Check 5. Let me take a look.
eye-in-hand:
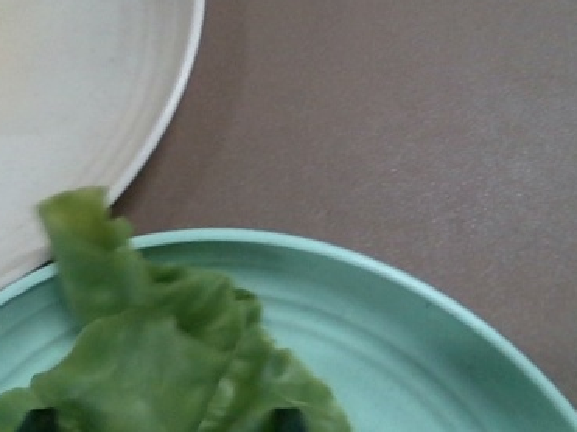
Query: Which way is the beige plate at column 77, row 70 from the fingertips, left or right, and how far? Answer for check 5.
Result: 2.8 cm left, more or less.
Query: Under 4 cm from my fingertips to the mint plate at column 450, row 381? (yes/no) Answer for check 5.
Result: No
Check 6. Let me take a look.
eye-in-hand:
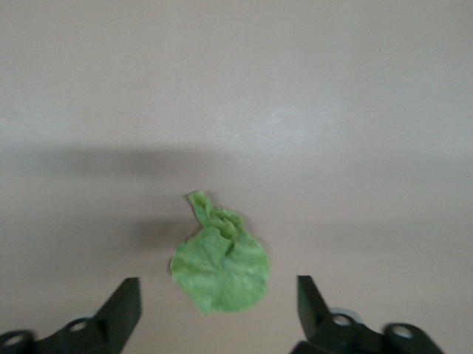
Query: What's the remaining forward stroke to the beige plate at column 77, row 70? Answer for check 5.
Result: 3.5 cm or so.
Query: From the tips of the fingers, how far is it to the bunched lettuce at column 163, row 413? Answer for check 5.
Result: The fingertips are 2.5 cm from the bunched lettuce at column 163, row 413.
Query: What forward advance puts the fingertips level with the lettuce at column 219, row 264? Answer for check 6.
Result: About 14.9 cm along the axis.
